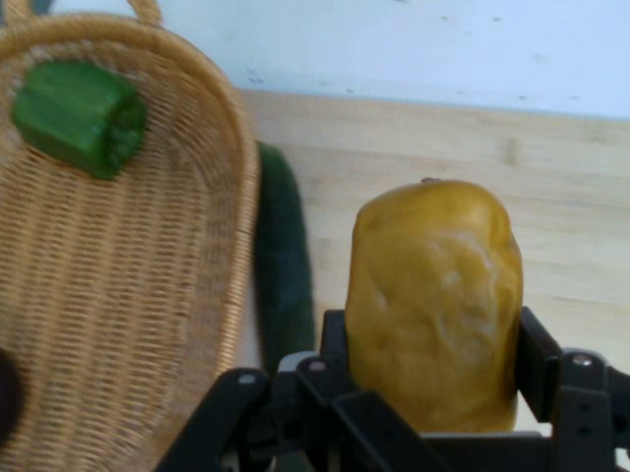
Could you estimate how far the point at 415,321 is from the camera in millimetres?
154

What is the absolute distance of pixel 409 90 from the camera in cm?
47.3

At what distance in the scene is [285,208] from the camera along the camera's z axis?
400mm

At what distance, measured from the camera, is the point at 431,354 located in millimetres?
153

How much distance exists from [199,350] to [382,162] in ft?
0.621

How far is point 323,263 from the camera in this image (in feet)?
1.387

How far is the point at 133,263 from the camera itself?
425mm

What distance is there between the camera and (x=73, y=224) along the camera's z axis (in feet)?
1.428

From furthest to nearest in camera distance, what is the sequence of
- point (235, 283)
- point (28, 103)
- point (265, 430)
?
point (28, 103), point (235, 283), point (265, 430)

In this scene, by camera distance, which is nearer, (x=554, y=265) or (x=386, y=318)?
(x=386, y=318)

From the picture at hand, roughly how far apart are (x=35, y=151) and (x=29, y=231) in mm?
63

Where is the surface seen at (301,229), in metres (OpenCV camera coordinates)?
(-0.009, -0.004, 0.402)

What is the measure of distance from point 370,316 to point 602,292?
30.2cm

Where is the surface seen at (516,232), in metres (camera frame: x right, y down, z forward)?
(0.141, -0.002, 0.420)

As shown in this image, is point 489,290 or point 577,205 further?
point 577,205

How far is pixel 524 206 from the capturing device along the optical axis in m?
0.427

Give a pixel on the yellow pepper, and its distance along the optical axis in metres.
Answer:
[433,300], 0.152 metres

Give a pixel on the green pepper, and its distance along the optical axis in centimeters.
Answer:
[82,117], 39.3 centimeters

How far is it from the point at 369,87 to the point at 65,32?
22.5 cm
